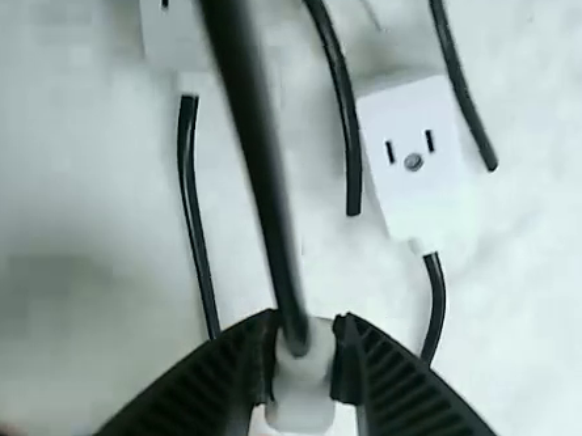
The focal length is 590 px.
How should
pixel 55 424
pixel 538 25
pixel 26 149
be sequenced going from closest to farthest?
1. pixel 538 25
2. pixel 26 149
3. pixel 55 424

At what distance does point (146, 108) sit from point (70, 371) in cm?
10.3

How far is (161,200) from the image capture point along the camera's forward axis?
20.4 centimetres

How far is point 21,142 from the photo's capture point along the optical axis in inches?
7.88

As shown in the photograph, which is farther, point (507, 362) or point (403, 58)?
point (507, 362)

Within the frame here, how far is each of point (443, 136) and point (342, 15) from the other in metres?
0.048

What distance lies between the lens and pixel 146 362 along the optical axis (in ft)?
0.728

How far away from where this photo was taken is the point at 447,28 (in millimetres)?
178

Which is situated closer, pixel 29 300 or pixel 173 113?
pixel 173 113

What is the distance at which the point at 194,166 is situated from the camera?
0.656 feet

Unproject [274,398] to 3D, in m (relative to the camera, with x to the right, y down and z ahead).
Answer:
(-0.004, 0.039, 0.126)

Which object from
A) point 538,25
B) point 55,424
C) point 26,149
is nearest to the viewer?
point 538,25

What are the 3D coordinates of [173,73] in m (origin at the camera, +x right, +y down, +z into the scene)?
(-0.036, -0.045, 0.191)

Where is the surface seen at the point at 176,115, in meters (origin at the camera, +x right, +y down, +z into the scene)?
(-0.036, -0.033, 0.195)

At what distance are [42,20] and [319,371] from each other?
0.452 feet

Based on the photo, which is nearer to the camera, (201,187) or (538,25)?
(538,25)

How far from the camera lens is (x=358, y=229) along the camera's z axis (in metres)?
0.204

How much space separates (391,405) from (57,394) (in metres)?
0.168

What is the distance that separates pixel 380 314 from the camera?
0.697 ft

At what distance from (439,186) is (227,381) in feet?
0.326

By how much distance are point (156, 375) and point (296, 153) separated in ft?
0.326

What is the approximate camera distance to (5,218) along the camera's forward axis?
0.683ft

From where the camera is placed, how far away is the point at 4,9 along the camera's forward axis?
18.8 centimetres
